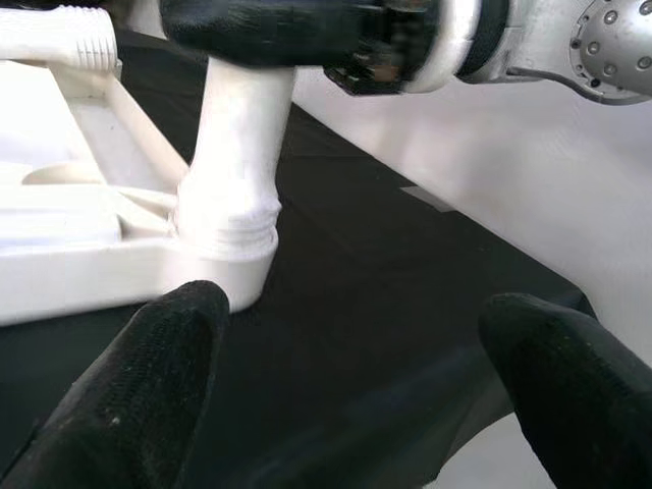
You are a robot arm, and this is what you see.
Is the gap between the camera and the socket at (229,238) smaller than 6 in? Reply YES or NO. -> NO.
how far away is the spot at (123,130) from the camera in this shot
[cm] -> That's 39.6 cm.
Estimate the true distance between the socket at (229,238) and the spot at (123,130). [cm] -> 25.3 cm or so.
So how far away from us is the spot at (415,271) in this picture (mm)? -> About 362 mm from the camera.
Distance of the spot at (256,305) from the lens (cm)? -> It's roughly 26.4 cm from the lens.
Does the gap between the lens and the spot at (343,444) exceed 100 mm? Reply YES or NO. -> YES.
